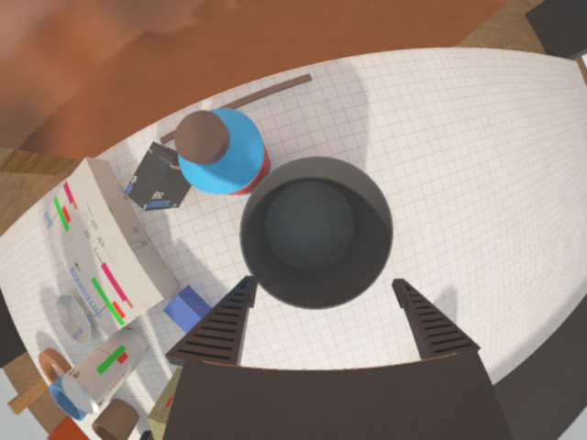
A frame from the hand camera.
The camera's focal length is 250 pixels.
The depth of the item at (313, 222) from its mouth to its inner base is 7.1 centimeters.
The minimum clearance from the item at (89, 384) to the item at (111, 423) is 13.3 centimeters.
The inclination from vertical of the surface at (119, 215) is 0°.
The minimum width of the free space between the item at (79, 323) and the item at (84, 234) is 4.1 centimeters.
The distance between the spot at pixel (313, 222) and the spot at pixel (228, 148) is 14.1 centimeters.
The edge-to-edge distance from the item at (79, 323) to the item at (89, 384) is 3.7 centimeters.
